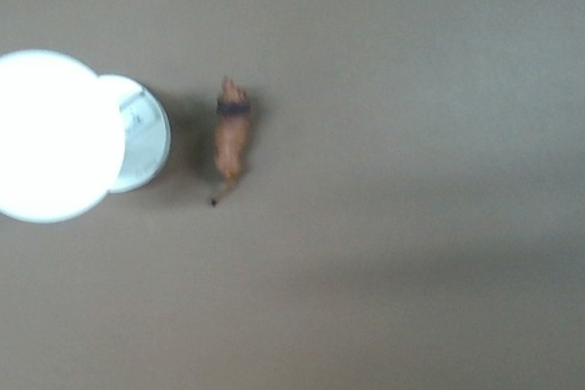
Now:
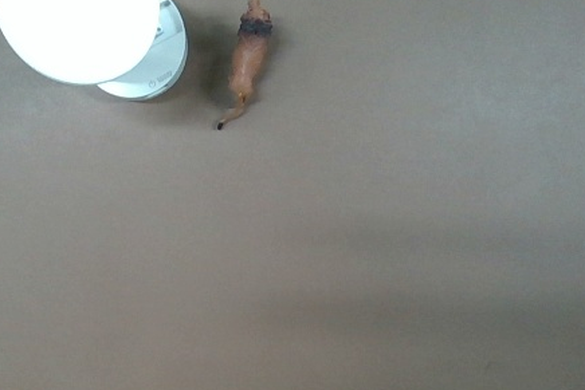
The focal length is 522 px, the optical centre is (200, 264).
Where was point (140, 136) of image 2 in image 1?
[135, 222]
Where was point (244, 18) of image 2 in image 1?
[220, 100]
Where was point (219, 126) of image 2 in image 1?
[213, 203]
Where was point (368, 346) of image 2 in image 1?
out of view
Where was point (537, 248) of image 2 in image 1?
[567, 281]
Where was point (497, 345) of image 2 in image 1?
[538, 386]
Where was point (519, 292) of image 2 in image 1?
[555, 329]
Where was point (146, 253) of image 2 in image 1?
[158, 336]
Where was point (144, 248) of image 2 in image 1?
[155, 332]
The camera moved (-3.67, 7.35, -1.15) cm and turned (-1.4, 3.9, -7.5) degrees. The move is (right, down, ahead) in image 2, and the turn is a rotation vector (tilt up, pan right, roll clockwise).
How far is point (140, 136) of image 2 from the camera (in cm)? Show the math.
Same point in image 1: (135, 222)
Lens distortion: small
With the camera's turn undone = (135, 222) rotated by (1.4, -3.9, 7.5) degrees = (105, 198)
Disparity in y = 198 - 136 = 62 px
Pixels from centre = 198 - 264 = -66 px
Depth = (focal length × move down - pixels from centre × move ahead) / disparity = (522 × 7.35 - (-66) × (-1.15)) / 62 = (3836.7 - 75.9) / 62 = 3760.8 / 62 = 60.7 cm
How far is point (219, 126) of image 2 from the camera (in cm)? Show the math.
Same point in image 1: (213, 203)
Lens distortion: small
With the camera's turn undone = (213, 203) rotated by (1.4, -3.9, 7.5) degrees = (186, 190)
Disparity in y = 190 - 126 = 64 px
Pixels from centre = 190 - 264 = -74 px
Depth = (focal length × move down - pixels from centre × move ahead) / disparity = (522 × 7.35 - (-74) × (-1.15)) / 64 = (3836.7 - 85.1) / 64 = 3751.6 / 64 = 58.6 cm
